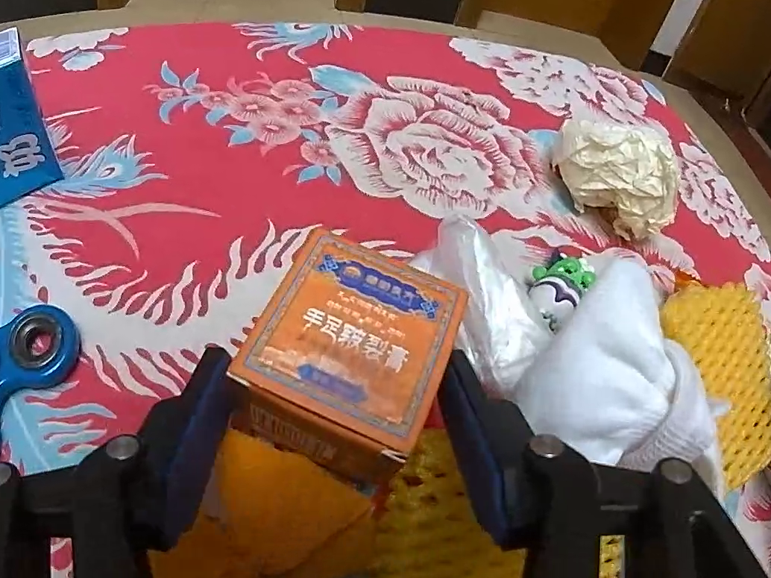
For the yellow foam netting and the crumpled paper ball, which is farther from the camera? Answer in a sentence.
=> For the yellow foam netting versus the crumpled paper ball, the deeper object is the crumpled paper ball.
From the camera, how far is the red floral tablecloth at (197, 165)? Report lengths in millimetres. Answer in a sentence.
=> From the lens, the red floral tablecloth is about 191 mm away.
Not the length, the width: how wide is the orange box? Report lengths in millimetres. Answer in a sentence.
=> From the image, the width of the orange box is estimated at 43 mm.
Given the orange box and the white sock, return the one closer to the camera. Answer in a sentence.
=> For the orange box versus the white sock, closer to the camera is the white sock.
